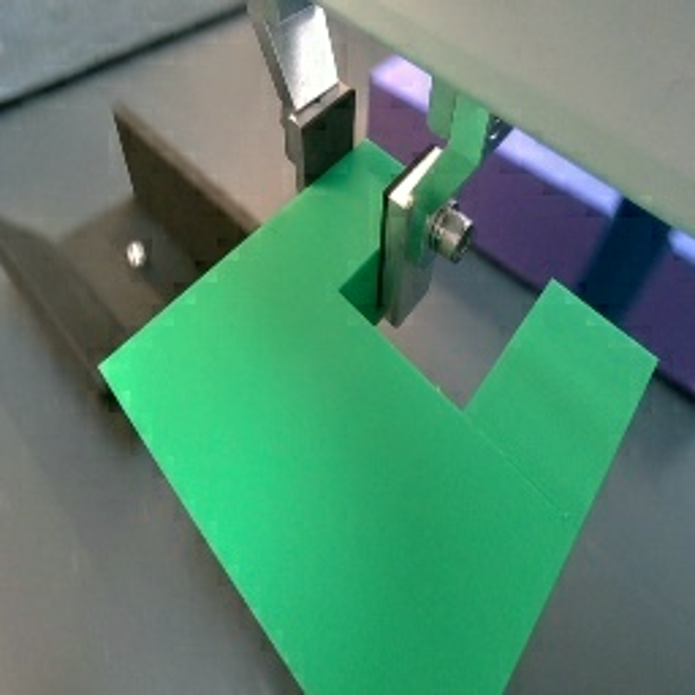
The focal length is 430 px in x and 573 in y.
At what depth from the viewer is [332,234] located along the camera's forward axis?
0.434 ft

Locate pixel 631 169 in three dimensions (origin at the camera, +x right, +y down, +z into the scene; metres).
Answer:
(0.042, -0.019, 0.061)

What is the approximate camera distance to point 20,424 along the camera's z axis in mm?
190

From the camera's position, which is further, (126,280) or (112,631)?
(126,280)

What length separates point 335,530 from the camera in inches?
3.67

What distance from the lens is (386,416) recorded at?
0.10 metres

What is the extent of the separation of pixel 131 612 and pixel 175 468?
0.277 ft

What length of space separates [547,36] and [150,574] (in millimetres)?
176

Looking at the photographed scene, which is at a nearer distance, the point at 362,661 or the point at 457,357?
the point at 362,661

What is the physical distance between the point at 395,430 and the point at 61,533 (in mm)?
147

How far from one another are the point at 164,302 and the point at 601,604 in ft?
0.73

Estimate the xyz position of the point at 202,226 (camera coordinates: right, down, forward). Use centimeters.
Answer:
(-7.1, -4.7, 21.8)

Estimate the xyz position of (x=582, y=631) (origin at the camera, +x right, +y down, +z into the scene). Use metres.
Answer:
(0.092, 0.081, 0.160)

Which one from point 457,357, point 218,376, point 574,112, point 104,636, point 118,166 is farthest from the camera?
point 118,166

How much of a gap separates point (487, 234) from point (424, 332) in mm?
66

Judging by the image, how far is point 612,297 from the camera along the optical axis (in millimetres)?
164

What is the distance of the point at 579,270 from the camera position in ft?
0.74

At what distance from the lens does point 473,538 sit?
92mm

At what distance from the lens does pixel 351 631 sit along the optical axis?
8.5 centimetres

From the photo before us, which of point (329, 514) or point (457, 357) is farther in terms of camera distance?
point (457, 357)

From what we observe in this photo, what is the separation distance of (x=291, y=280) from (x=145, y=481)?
0.349 ft

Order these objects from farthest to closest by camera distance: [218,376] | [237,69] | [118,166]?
1. [237,69]
2. [118,166]
3. [218,376]

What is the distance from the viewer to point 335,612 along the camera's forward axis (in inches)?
3.40
